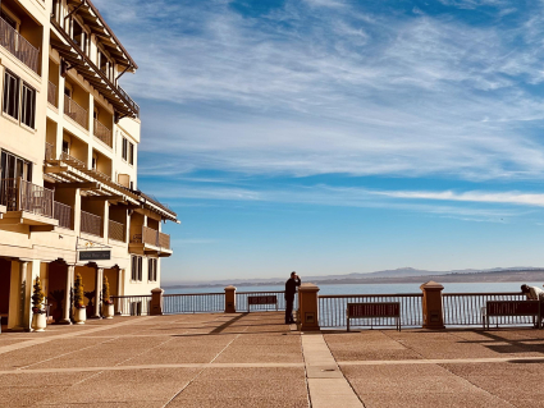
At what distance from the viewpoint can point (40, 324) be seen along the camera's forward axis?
22.9 m

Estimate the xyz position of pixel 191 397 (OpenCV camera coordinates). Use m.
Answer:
(-1.11, 2.65, 8.94)

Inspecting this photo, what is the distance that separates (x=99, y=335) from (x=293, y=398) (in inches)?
508

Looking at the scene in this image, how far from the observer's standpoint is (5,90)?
21233mm

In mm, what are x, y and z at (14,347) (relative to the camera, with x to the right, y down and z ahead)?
(-6683, 3720, 16970)

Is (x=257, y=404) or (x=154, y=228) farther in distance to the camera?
(x=154, y=228)

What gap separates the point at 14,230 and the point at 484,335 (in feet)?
50.6

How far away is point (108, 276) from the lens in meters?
36.3

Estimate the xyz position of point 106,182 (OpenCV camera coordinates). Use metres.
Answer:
(-7.80, -1.03, 30.56)

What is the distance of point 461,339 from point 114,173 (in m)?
24.2

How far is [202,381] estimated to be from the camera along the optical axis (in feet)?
33.7

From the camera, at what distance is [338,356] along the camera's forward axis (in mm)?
13252

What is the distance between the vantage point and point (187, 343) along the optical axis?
16.5m

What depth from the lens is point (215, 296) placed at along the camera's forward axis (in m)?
34.3

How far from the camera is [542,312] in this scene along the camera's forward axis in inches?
725

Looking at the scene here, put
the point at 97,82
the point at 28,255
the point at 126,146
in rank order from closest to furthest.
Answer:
the point at 28,255 → the point at 97,82 → the point at 126,146

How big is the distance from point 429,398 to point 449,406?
534mm

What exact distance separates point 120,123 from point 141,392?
1158 inches

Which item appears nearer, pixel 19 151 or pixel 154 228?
pixel 19 151

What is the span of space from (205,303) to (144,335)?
16.0m

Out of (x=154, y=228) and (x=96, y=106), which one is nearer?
(x=96, y=106)

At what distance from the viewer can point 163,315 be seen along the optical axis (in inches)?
1266

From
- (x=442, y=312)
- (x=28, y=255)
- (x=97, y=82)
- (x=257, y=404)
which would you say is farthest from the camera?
(x=97, y=82)
